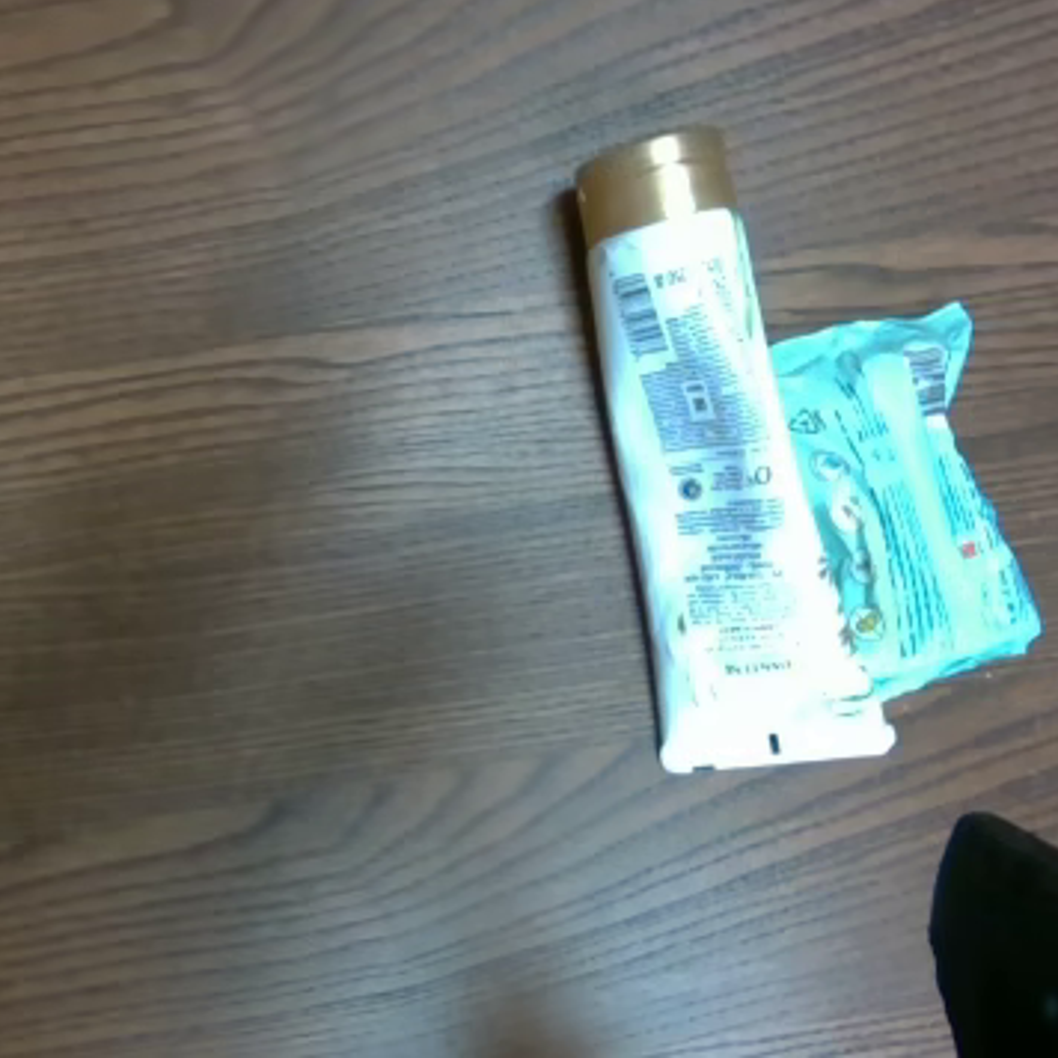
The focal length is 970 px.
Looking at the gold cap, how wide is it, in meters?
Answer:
0.024 m.
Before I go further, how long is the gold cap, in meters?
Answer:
0.045 m.
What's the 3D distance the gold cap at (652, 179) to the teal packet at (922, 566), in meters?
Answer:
0.155 m.
